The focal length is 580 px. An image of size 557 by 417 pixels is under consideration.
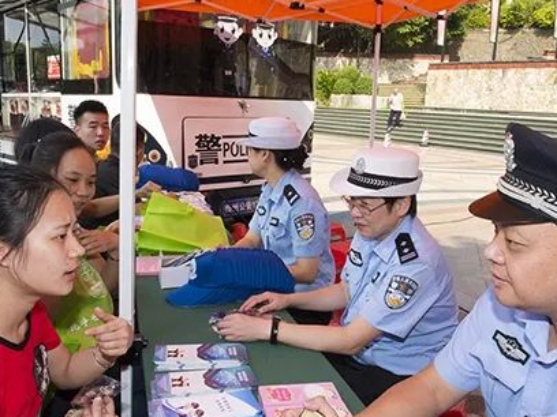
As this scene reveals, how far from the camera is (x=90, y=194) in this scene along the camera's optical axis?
2364 millimetres

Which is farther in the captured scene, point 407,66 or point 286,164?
point 407,66

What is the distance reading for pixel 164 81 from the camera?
183 inches

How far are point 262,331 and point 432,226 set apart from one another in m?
5.87

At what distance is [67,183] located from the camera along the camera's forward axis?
2239mm

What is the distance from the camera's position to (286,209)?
2.99 meters

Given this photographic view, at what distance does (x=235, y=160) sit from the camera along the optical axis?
5.19m

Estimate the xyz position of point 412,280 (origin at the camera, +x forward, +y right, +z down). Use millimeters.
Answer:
(1942, 451, 241)

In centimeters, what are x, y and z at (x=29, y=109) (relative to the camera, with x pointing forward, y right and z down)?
(584, -248, -98)

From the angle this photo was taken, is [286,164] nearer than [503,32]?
Yes

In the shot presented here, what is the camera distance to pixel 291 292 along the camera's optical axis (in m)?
2.27

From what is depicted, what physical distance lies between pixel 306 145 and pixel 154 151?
166 cm

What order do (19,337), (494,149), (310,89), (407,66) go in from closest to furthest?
(19,337), (310,89), (494,149), (407,66)

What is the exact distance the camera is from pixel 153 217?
2671mm

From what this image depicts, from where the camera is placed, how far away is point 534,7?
3684 centimetres

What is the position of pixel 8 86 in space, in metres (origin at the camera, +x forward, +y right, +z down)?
(6.48, -2.98, -1.35)

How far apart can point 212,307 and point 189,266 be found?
268 mm

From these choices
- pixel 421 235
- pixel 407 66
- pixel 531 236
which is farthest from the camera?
pixel 407 66

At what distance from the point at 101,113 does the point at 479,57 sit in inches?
1431

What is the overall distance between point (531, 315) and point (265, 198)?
6.76 ft

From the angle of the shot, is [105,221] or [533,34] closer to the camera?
[105,221]

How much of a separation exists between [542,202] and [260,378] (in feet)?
2.90

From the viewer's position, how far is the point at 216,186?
5.14 meters
